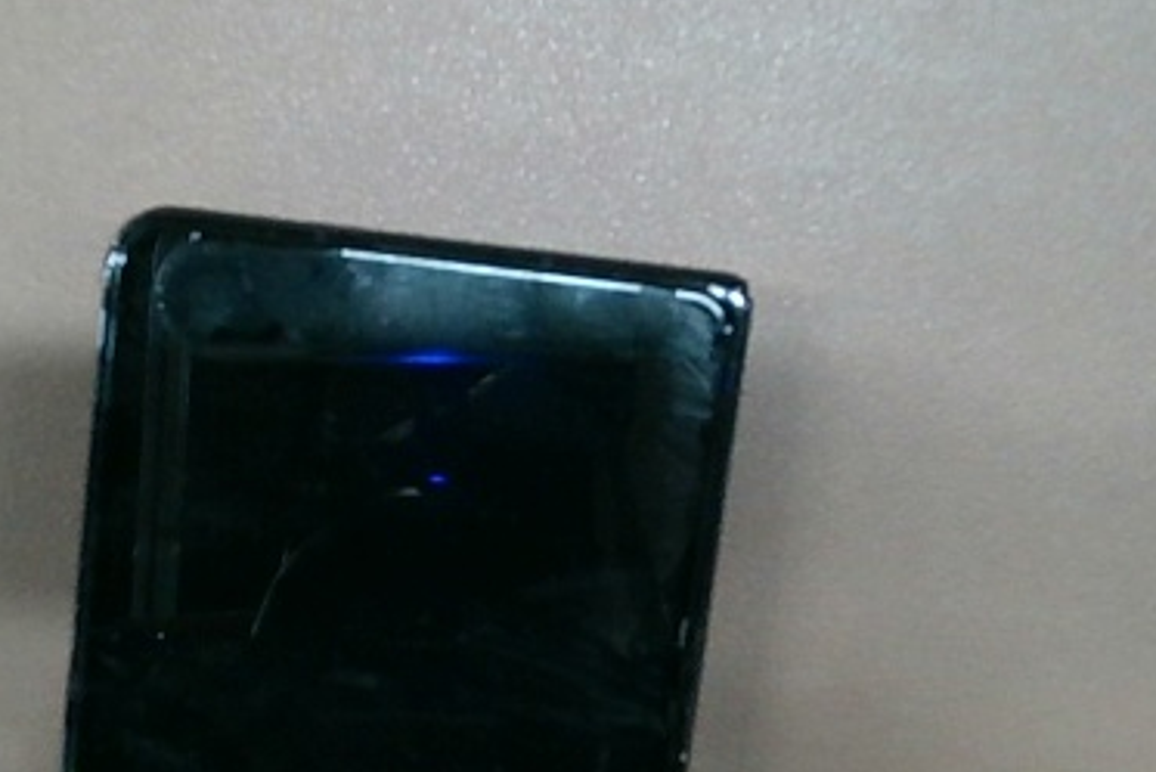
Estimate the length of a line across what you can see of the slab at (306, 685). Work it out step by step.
Physical size ≈ 7.0 cm
Edge pixels: (72, 664), (692, 721)
Size in pixels = √((692 − 72)² + (721 − 664)²) = 623 px
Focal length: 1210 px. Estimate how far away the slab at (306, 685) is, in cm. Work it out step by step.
Depth = focal length × physical size / size in pixels = 1210 × 7.0 / 623 = 13.6 cm
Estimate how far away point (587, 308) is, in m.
0.129
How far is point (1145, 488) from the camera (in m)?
0.143
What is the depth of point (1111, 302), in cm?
14.0
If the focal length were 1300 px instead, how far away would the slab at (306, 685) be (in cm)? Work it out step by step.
Depth = focal length × physical size / size in pixels = 1300 × 7.0 / 623 = 14.6 cm
